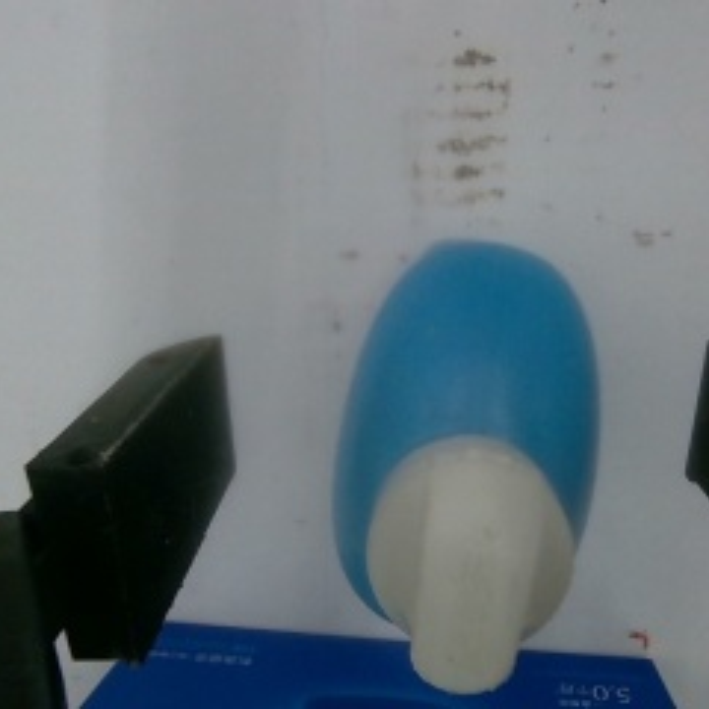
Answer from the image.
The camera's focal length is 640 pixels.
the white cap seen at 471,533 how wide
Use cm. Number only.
3.1
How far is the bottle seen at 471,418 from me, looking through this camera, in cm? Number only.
11.4
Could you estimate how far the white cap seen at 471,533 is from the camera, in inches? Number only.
3.7
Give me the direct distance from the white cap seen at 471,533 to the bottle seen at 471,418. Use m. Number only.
0.025
